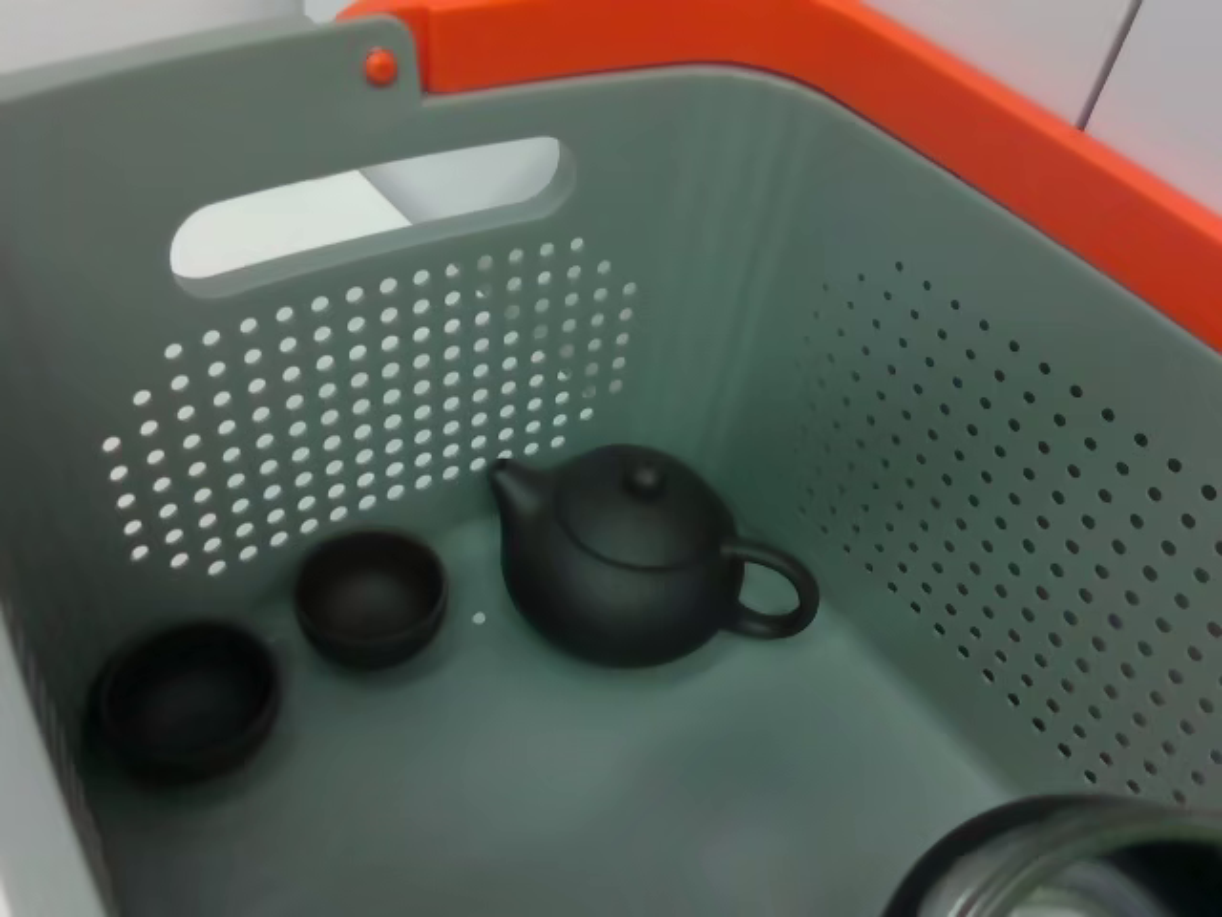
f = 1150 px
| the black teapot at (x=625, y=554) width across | 83mm. |
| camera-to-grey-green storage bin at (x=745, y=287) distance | 378mm. |
